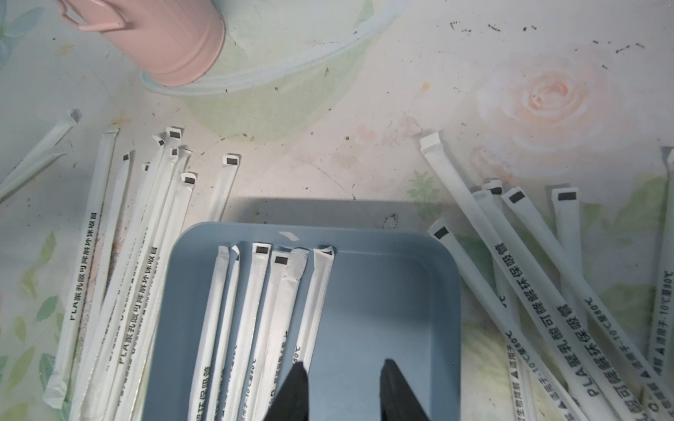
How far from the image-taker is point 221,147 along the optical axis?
0.793ft

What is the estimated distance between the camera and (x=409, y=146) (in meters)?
0.208

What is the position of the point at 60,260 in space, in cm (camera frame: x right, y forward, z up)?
(-26.9, 25.0, -4.6)

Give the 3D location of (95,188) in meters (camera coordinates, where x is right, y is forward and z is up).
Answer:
(-0.240, 0.260, 0.020)

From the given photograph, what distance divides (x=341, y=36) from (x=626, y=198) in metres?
0.245

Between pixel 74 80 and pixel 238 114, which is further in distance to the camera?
pixel 74 80

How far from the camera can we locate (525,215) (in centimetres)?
17.4

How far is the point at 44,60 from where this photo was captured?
317 millimetres

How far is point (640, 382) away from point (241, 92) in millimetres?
344

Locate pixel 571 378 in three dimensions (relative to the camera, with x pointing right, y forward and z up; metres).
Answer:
(0.137, 0.148, -0.092)

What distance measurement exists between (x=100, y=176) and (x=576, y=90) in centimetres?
42.0

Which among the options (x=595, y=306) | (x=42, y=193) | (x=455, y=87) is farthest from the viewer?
(x=42, y=193)

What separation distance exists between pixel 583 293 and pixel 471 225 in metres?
0.071

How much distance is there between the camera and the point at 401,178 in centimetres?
20.4

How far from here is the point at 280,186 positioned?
22.2 centimetres

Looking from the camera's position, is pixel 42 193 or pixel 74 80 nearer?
pixel 42 193

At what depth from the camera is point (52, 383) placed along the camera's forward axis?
22.3 cm

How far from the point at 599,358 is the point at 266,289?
213mm

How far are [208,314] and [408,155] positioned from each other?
0.628 feet

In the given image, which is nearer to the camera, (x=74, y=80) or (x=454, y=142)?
(x=454, y=142)

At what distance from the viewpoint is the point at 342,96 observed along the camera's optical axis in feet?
0.755

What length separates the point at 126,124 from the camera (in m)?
0.271

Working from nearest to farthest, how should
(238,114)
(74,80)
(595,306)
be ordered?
1. (595,306)
2. (238,114)
3. (74,80)
